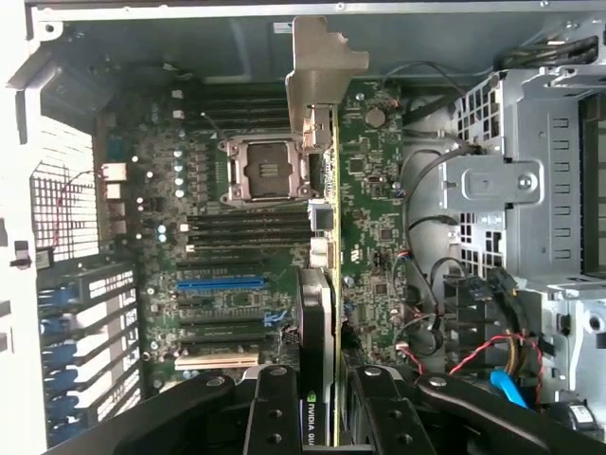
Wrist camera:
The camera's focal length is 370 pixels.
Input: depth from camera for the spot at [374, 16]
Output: 9.9 inches
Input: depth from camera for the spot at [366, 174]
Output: 15.6 inches
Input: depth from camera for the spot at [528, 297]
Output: 12.5 inches
